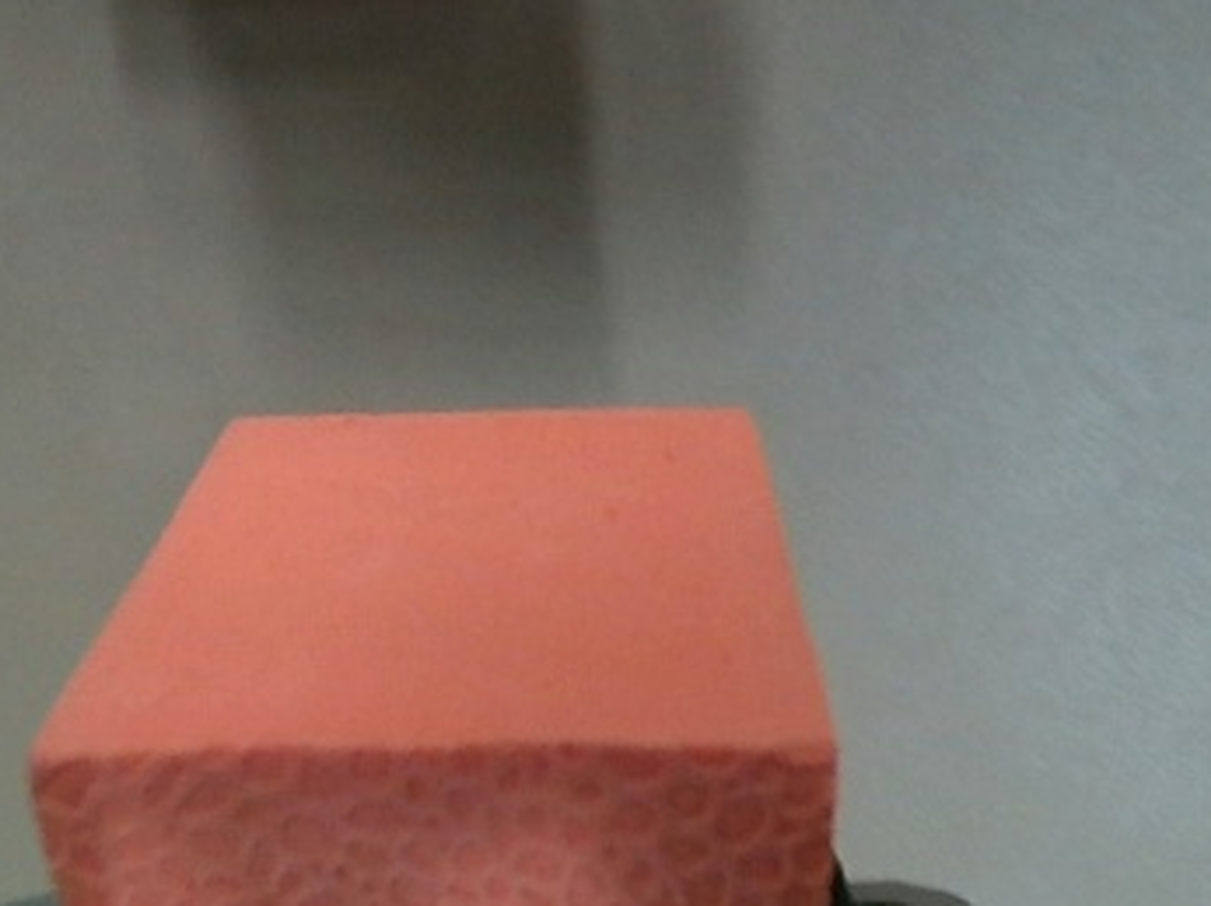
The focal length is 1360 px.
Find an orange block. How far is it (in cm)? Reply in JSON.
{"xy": [432, 771], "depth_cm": 9.6}
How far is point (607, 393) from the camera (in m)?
0.263
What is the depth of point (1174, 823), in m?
0.271
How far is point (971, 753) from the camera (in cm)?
27.4
